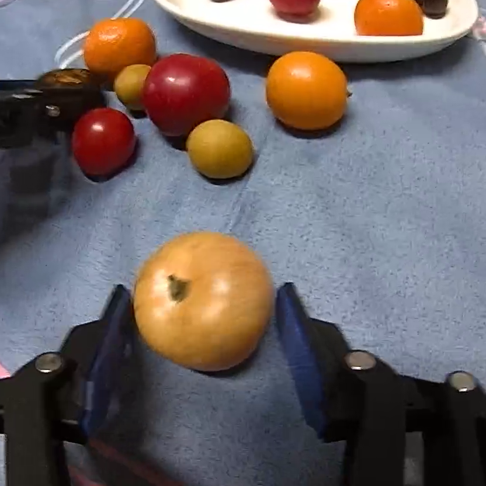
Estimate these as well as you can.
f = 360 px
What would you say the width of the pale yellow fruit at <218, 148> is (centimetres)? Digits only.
2.6

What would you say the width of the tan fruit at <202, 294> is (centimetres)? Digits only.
4.2

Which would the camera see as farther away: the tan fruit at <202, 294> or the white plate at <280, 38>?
white plate

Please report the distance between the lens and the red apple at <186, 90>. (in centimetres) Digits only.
15.2

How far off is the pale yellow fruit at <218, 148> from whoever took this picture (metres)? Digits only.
0.144

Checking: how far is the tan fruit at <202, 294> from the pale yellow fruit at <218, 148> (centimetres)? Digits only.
6.7

